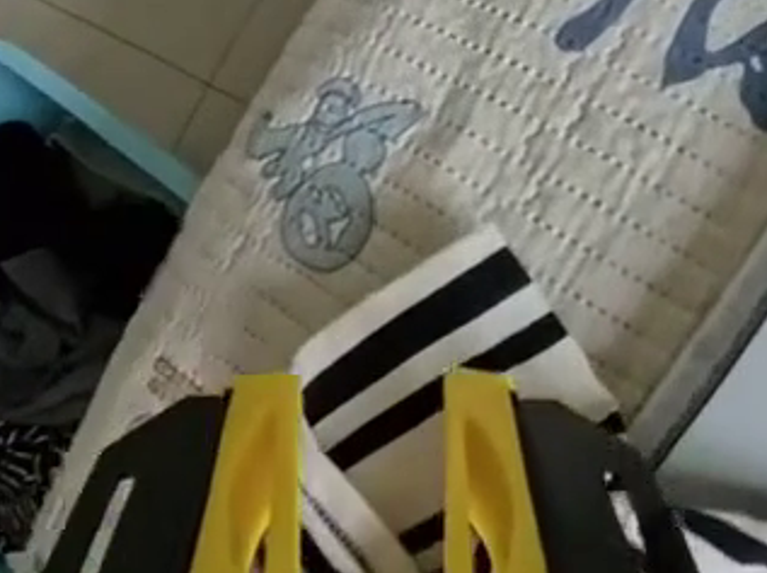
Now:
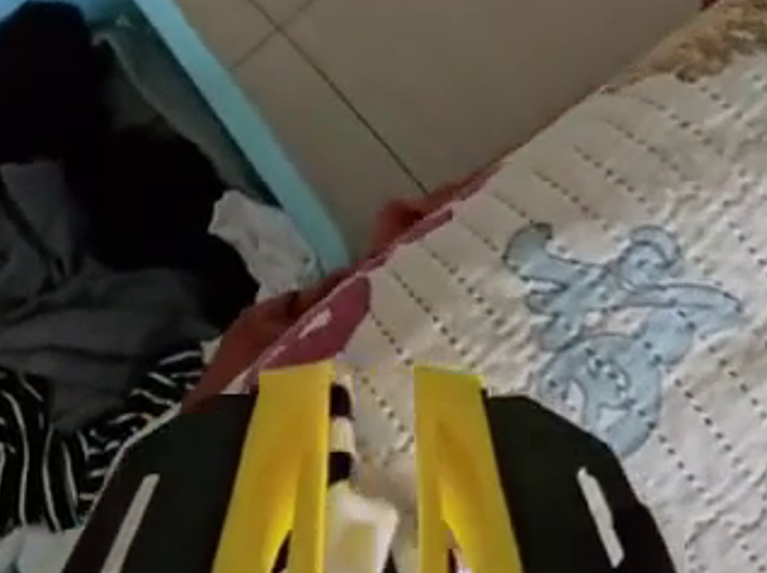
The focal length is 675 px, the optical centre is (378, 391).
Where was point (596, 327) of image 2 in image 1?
[312, 168]
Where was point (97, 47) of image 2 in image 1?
[51, 147]
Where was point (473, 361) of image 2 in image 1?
[241, 233]
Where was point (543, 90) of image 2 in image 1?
hidden
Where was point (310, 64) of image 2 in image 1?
[242, 104]
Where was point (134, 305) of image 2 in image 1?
hidden
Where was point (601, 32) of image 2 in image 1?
out of view
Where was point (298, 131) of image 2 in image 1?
hidden
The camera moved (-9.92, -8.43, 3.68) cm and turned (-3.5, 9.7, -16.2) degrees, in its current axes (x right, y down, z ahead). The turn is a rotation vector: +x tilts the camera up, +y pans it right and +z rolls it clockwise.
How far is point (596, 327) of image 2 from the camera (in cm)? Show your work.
In image 1: (312, 168)
Lens distortion: small
Without the rotation = (312, 168) rotated by (3.5, -9.7, 16.2) degrees = (267, 89)
Parallax in x = 267 − 596 = -329 px
Pixels from centre = 267 − 378 = -111 px
Depth = (focal length × move right − pixels from centre × move ahead) ÷ parallax = (675 × (-9.92) − (-111) × 3.68) ÷ (-329) = (-6696 − (-408.48)) ÷ (-329) = -6287.52 ÷ (-329) = 19.1 cm
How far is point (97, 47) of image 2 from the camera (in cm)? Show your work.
In image 1: (51, 147)
Lens distortion: too large to triangulate
Depth ≈ 47.4 cm
